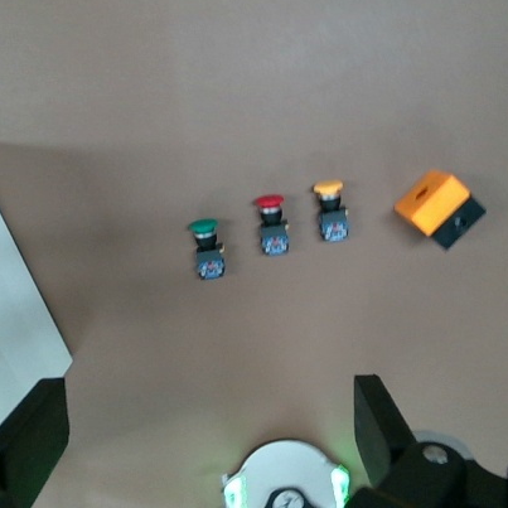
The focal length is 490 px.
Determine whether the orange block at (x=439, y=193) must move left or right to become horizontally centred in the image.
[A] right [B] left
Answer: B
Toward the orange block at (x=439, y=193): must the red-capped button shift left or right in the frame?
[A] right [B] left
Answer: A
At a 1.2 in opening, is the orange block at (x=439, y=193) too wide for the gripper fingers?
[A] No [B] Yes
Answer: B
